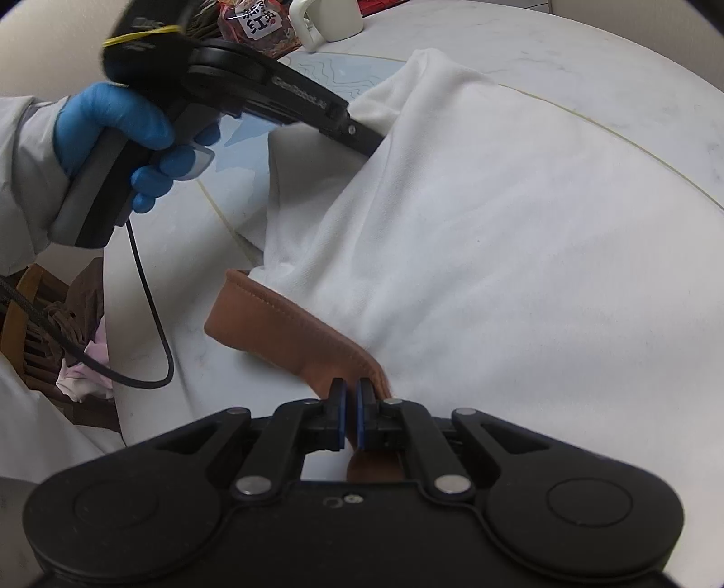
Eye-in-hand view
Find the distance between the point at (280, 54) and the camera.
48.5 cm

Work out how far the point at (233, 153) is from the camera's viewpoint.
34.6 cm

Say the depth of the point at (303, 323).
15.3 cm

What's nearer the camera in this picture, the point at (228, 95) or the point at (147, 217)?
The point at (228, 95)

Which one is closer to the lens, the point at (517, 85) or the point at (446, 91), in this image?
The point at (446, 91)

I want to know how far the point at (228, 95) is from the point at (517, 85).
26.8 cm

